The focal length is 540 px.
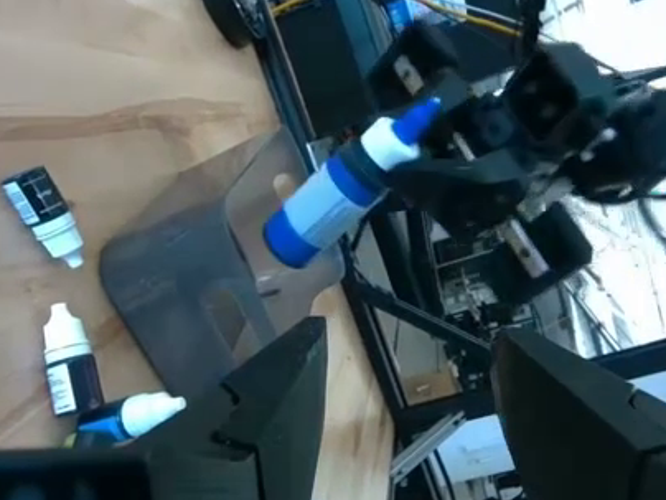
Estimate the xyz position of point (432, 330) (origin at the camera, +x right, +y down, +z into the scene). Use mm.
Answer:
(121, 98, 640)

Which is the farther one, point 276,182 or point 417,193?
point 276,182

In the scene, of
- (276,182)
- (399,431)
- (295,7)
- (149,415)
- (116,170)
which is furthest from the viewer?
(295,7)

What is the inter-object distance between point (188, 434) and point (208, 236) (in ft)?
0.582

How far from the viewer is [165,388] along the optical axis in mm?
256

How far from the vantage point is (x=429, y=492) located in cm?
69.0

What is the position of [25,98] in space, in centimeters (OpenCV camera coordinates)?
(-12.9, -6.4, 23.2)

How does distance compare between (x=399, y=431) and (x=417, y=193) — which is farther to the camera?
(x=399, y=431)

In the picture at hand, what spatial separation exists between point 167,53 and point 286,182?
12.4 cm

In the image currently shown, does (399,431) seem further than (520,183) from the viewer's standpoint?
Yes

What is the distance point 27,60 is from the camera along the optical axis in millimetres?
239

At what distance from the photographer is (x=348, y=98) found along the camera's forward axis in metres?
0.920

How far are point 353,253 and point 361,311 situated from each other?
0.071m

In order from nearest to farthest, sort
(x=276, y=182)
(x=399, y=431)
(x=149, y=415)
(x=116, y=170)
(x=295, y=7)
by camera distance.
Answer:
(x=149, y=415) → (x=116, y=170) → (x=276, y=182) → (x=399, y=431) → (x=295, y=7)

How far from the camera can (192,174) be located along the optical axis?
1.118 ft

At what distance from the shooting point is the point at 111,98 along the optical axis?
0.296 metres

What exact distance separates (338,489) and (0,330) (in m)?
0.321

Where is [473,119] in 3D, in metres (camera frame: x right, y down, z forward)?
(0.070, -0.064, 0.260)

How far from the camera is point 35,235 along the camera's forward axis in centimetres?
20.9

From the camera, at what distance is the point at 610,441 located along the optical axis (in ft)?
0.209

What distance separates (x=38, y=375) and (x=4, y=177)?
0.075m

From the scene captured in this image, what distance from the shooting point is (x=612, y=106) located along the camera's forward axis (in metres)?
0.252

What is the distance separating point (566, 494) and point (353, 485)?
42.6 cm
